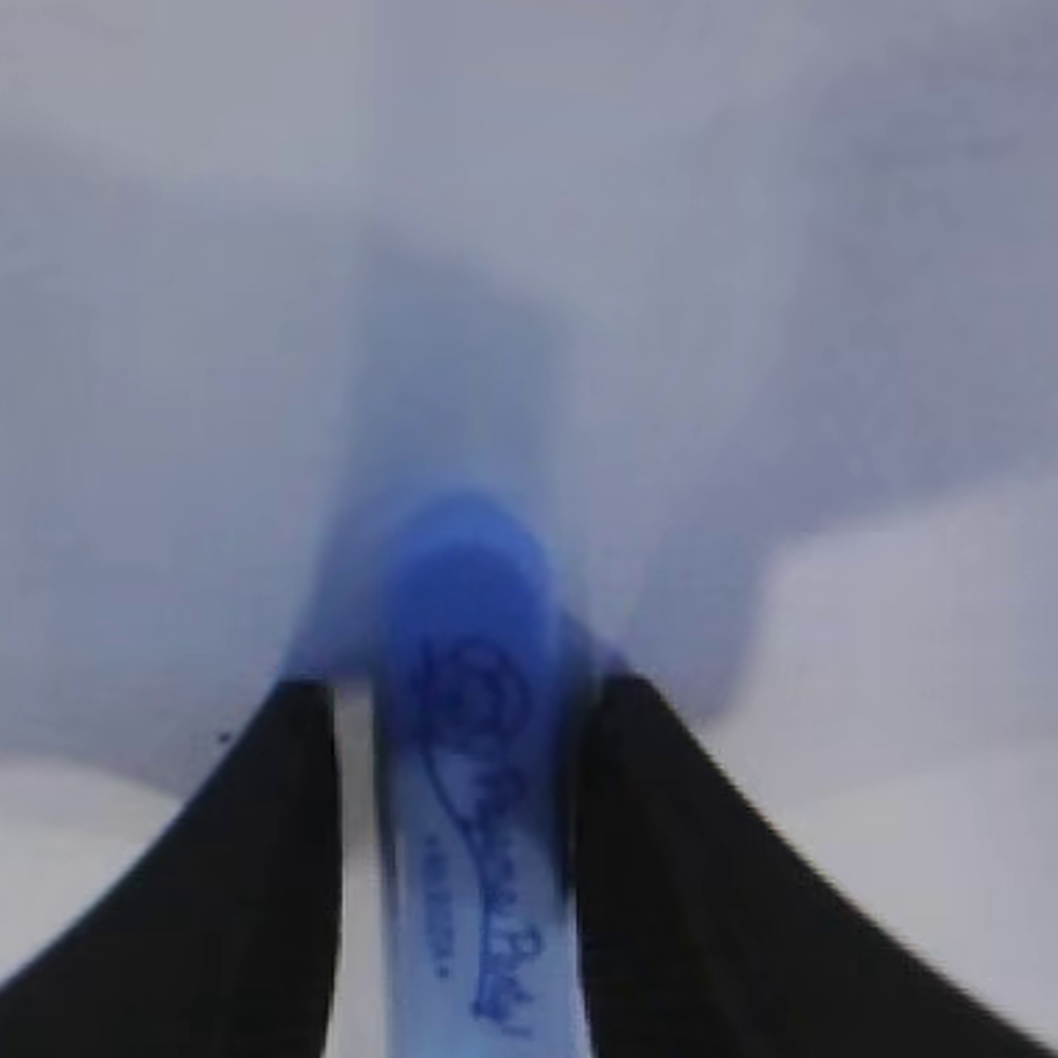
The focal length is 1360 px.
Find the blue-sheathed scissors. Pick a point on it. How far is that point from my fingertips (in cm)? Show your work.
Where the fingertips would meet: pixel (449, 721), depth ≈ 12.1 cm
Blue-sheathed scissors: pixel (466, 764), depth ≈ 11.0 cm
Ahead = object depth - fingertip depth = 11.0 - 12.1 = -1.1 cm
Right of the fingertips ≈ 0.1 cm
Down from the fingertips ≈ 0.1 cm
Total distance = √(ahead² + right² + down²) = √((-1.1)² + 0.1² + 0.1²) = 1.1 cm
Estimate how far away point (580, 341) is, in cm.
10.4
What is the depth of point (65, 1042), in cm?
6.8
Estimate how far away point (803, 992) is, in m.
0.073
